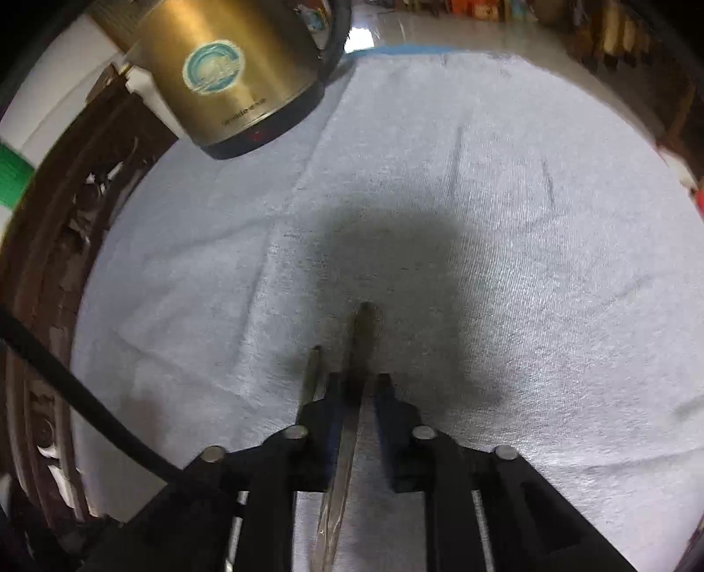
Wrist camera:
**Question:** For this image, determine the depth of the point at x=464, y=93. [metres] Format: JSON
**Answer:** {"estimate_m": 0.202}

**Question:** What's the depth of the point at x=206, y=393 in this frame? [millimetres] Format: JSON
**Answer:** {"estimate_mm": 181}

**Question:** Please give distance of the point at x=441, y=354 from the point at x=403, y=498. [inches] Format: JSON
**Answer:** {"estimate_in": 3.5}

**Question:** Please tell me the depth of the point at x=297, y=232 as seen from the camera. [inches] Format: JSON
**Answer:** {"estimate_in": 7.7}

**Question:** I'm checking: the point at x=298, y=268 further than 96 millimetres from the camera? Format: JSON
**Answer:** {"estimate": true}

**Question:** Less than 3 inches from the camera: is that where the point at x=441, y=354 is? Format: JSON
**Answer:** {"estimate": false}

